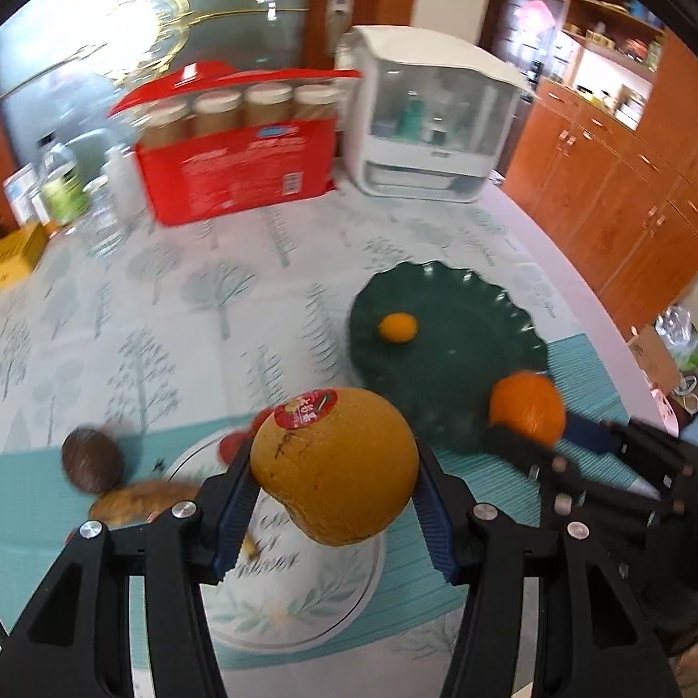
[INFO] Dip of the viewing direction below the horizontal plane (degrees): 56
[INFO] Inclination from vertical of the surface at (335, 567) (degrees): 89
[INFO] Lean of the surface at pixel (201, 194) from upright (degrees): 7
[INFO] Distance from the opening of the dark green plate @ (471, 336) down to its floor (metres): 0.017
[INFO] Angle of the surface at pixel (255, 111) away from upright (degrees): 12
